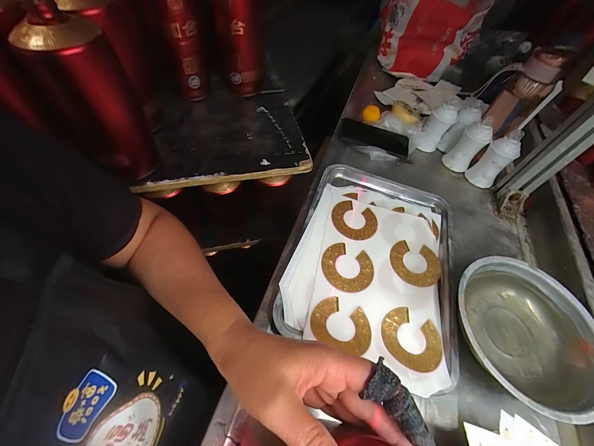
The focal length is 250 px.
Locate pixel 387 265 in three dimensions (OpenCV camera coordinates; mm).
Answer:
(148, 70, 419)

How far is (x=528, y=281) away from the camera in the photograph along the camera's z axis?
0.394 meters

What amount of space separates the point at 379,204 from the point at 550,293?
0.286 meters

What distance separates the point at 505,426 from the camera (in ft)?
0.895

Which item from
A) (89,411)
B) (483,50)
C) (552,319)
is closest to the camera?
(89,411)

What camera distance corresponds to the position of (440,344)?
35.6cm

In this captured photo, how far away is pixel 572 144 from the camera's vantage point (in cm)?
42.7

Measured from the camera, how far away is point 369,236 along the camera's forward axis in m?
0.449

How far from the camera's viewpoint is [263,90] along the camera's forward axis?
524 mm

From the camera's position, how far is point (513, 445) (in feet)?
0.870

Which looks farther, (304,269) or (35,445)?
(304,269)

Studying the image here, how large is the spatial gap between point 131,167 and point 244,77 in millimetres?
276

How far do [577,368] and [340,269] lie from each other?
0.336 metres

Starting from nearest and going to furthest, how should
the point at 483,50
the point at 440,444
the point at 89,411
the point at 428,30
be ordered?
the point at 89,411 → the point at 440,444 → the point at 428,30 → the point at 483,50

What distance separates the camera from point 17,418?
13.3cm

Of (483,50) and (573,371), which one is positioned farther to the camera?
(483,50)

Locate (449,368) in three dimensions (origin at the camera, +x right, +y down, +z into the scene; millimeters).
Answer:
(203, 194, 338)

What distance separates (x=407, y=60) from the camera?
79.7cm

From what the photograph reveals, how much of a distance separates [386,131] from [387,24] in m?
0.410

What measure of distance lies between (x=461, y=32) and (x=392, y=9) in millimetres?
205

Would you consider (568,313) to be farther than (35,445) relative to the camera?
Yes

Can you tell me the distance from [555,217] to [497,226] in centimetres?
12.3

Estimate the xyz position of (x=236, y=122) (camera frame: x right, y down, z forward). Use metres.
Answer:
(-0.109, -0.183, 0.463)
